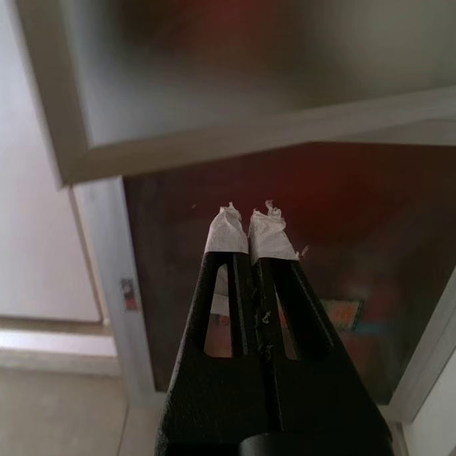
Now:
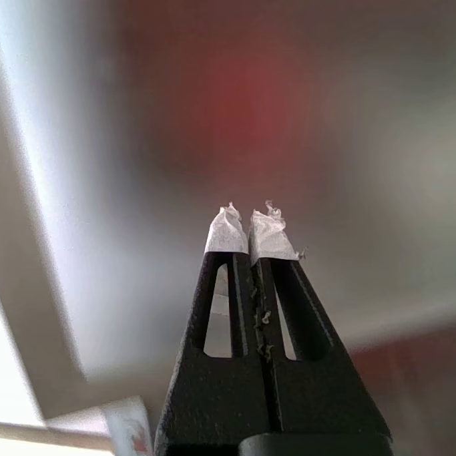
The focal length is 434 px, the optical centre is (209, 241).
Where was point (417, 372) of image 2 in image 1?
[369, 207]
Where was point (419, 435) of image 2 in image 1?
[372, 271]
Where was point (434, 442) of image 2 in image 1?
[384, 278]
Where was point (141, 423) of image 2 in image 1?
[131, 277]
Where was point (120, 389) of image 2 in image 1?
[123, 150]
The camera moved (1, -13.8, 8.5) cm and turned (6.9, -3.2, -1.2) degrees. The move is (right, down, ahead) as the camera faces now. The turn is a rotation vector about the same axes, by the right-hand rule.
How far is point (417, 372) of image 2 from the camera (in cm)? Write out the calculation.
Match in image 1: (369, 207)
Lens distortion: small
Without the rotation = (369, 207) rotated by (-6.9, 3.2, 1.2) degrees = (397, 263)
Disparity in y = 263 - 372 = -109 px
Pixels from centre = 263 - 241 = 22 px
Depth = (focal length * move down - pixels from centre * move ahead) / disparity = (434 * (-13.8) - 22 * 8.5) / (-109) = (-5989.2 - 187) / (-109) = -6176.2 / (-109) = 56.7 cm
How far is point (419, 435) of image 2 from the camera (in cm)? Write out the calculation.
Match in image 1: (372, 271)
Lens distortion: small
Without the rotation = (372, 271) rotated by (-6.9, 3.2, 1.2) degrees = (402, 329)
Disparity in y = 329 - 435 = -106 px
Pixels from centre = 329 - 241 = 88 px
Depth = (focal length * move down - pixels from centre * move ahead) / disparity = (434 * (-13.8) - 88 * 8.5) / (-106) = (-5989.2 - 748) / (-106) = -6737.2 / (-106) = 63.6 cm
